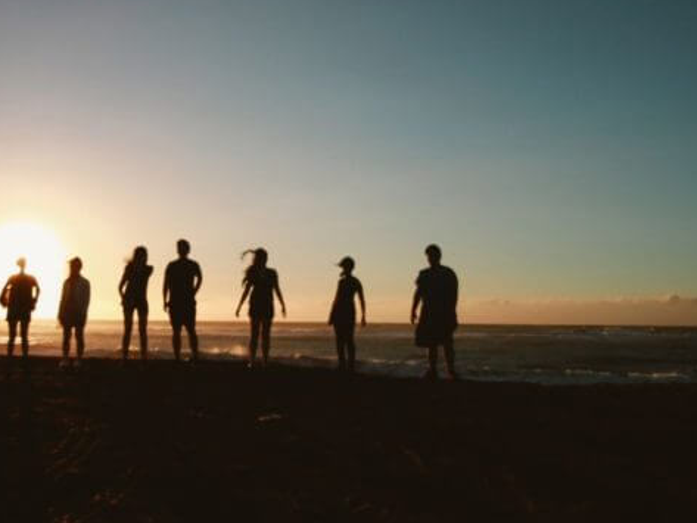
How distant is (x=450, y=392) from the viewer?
10520mm

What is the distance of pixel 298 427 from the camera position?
7290 millimetres

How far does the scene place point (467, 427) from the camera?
7644 mm

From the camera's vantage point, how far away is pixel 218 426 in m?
7.22

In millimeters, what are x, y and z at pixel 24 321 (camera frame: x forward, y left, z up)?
(11858, 5514, -1029)

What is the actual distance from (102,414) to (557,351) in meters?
26.8

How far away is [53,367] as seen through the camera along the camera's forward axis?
13.3 m

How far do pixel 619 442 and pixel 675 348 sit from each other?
1283 inches

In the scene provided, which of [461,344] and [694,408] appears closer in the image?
[694,408]

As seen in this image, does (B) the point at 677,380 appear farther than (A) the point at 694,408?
Yes

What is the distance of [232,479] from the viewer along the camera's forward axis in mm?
5266

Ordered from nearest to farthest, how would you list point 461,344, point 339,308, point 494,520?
1. point 494,520
2. point 339,308
3. point 461,344

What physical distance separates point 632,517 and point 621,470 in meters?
1.25

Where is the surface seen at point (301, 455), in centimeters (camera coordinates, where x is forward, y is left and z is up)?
(608, 41, -163)

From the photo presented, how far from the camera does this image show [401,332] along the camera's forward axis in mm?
62330

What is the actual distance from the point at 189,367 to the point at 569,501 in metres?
9.14

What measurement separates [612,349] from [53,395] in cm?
2960

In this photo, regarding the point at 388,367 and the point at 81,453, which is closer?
the point at 81,453

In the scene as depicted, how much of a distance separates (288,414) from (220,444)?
1755mm

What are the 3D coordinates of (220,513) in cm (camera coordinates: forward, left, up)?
(450, 81, -158)

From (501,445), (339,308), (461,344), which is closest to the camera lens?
(501,445)

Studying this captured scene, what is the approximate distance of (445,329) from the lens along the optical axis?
12341 mm

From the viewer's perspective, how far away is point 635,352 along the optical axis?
31.9m
